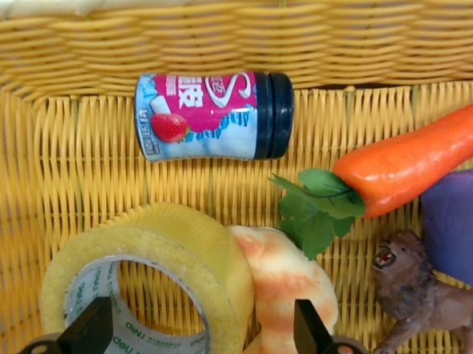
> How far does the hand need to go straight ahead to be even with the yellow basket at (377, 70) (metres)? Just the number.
0.032
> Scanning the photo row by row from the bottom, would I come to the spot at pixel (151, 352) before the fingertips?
yes
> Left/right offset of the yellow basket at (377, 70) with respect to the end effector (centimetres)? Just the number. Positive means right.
+10.0
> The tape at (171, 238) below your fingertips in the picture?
no
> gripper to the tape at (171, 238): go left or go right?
left
